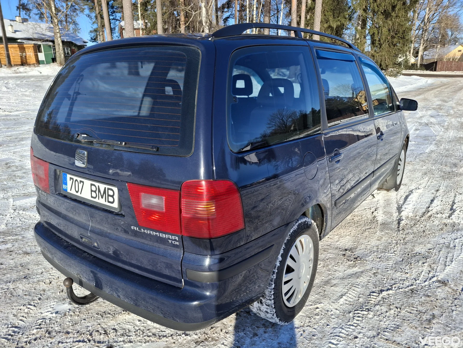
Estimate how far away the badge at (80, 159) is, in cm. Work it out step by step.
Endpoints: (81, 149), (81, 167)
True size ≈ 9.1 cm
Size in pixels = 167 - 149 = 18 px
Focal length ≈ 330 px
Distance from the camera = focal length × true size / size in pixels = 330 × 9.1 / 18 = 166.8 cm
